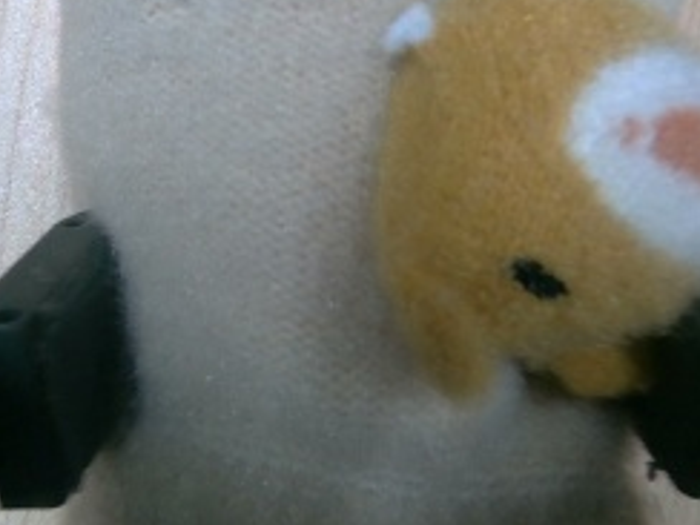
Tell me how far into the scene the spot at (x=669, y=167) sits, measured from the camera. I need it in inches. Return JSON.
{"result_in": 2.1}
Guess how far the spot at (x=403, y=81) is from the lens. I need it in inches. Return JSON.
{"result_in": 2.5}
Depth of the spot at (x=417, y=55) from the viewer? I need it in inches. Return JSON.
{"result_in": 2.4}
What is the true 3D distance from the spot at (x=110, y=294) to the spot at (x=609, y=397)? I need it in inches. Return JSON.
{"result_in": 2.6}
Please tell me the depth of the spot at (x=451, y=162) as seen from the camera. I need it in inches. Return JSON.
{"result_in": 2.3}
